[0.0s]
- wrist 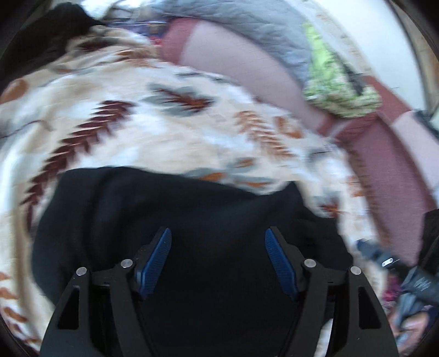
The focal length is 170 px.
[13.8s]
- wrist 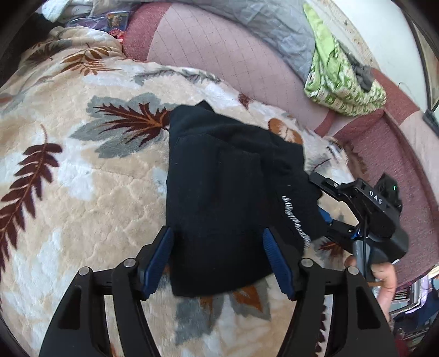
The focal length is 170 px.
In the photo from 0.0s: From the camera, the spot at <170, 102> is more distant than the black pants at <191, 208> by 11.0 centimeters.
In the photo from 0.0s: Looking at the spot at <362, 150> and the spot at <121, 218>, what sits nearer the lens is the spot at <121, 218>.
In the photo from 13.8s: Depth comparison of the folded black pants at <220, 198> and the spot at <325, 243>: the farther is the spot at <325, 243>.
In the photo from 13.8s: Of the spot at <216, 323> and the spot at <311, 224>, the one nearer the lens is the spot at <216, 323>.
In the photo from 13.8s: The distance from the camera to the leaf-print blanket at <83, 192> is 11.4 centimeters.
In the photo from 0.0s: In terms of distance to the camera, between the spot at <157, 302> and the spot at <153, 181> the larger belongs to the spot at <153, 181>.
